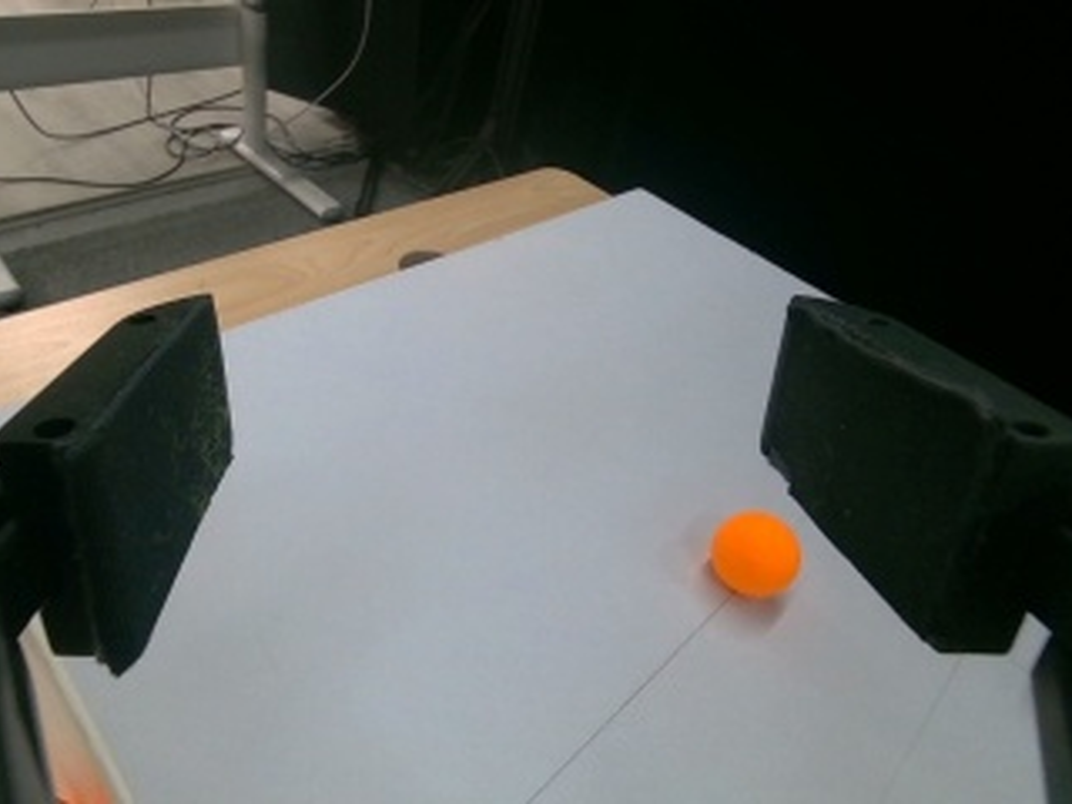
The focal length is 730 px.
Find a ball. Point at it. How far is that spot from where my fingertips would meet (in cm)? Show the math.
Where the fingertips would meet: pixel (483, 370), depth ≈ 10.8 cm
Ball: pixel (755, 554), depth ≈ 33.3 cm
Ahead = object depth − fingertip depth = 33.3 − 10.8 = 22.5 cm
Right of the fingertips ≈ 13.5 cm
Down from the fingertips ≈ 7.5 cm
Distance = √(ahead² + right² + down²) = √(22.5² + 13.5² + 7.5²) = 27.3 cm
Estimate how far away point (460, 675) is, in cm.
29.7
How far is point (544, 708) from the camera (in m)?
0.293
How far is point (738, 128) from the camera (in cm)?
133.2
